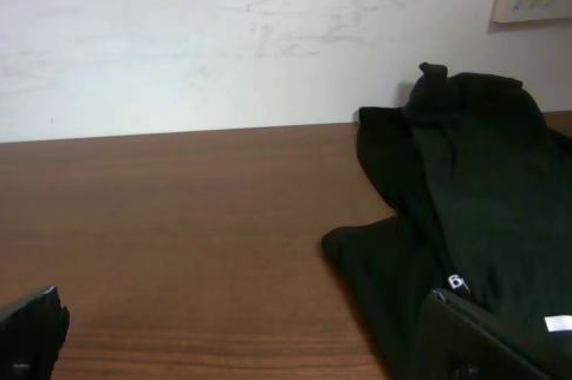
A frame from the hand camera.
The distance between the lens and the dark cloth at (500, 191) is 38 centimetres.
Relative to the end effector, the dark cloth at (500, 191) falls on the right.
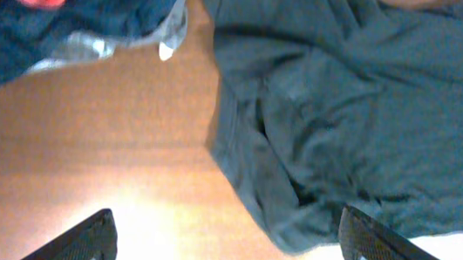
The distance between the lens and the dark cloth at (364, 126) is 37 centimetres.
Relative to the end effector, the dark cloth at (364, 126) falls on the right.
